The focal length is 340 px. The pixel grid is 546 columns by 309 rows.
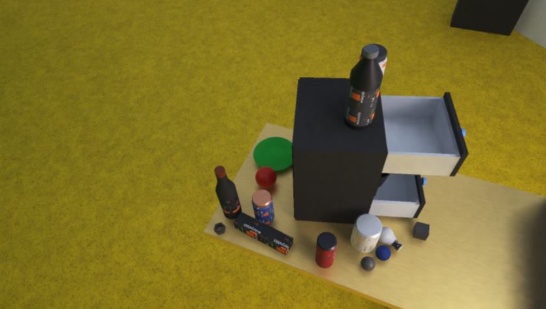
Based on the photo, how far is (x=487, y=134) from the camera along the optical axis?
2317mm

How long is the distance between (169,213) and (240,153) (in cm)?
60.5

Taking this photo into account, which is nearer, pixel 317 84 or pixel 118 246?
pixel 317 84

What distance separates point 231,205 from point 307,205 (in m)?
0.228

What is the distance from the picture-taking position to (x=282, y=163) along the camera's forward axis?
3.979 feet

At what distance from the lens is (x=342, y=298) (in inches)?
68.07

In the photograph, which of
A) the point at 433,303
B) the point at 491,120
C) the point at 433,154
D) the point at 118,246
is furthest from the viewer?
the point at 491,120

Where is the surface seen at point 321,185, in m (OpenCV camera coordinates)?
(0.128, 0.083, 0.907)

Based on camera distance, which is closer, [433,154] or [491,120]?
[433,154]

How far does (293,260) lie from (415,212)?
389 mm

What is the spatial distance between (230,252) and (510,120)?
2106 mm

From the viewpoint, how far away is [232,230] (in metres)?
1.072

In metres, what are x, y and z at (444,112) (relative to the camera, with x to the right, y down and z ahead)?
(0.447, -0.109, 0.889)

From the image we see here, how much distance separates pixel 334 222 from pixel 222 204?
350 millimetres

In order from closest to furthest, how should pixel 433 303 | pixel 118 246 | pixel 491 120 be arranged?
pixel 433 303 < pixel 118 246 < pixel 491 120

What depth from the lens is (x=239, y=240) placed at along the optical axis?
1050 millimetres

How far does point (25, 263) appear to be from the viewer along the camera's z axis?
1.956 meters

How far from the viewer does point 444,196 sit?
3.604ft

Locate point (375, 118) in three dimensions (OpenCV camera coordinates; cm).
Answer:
(25.3, -9.0, 84.1)

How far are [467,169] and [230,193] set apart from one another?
70.40 inches

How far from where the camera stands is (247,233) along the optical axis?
104.7cm

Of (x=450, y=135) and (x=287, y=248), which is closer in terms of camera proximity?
(x=450, y=135)

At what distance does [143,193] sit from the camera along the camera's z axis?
2.200m
